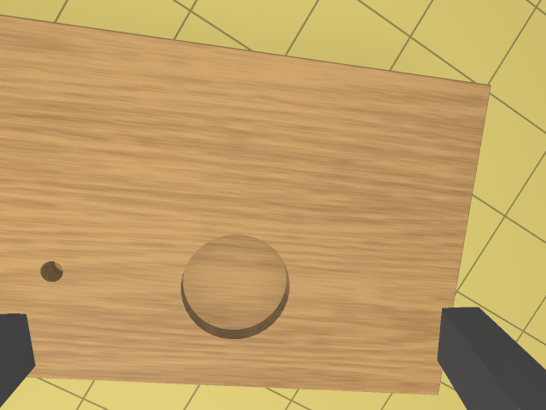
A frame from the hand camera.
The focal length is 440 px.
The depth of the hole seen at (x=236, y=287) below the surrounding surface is 0.7 centimeters.
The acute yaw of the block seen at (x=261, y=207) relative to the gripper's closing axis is 7 degrees.
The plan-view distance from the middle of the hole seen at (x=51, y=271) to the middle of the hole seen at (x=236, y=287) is 5.7 centimeters.
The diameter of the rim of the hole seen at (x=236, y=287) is 3.5 centimeters.
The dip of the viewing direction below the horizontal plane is 80 degrees.
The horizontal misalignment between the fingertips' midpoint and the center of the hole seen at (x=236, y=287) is 0.2 centimeters.
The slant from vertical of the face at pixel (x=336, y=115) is 90 degrees.
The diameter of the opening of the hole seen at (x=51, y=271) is 0.7 centimeters.
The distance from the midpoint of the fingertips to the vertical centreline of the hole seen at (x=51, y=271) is 5.6 centimeters.
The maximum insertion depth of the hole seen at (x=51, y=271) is 1.2 centimeters.
